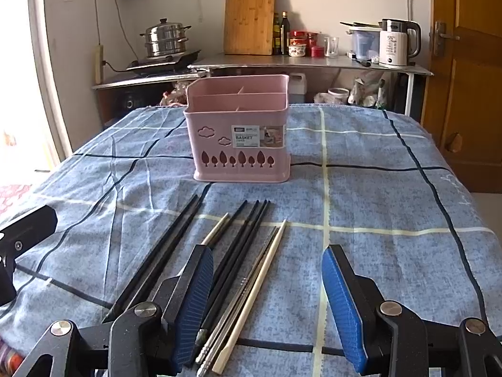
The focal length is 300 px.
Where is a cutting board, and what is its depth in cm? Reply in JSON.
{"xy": [249, 7], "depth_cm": 155.2}
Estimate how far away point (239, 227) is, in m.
0.348
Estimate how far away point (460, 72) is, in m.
1.231
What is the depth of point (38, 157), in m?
1.797
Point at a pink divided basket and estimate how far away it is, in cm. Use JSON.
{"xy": [236, 116], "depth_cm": 39.1}
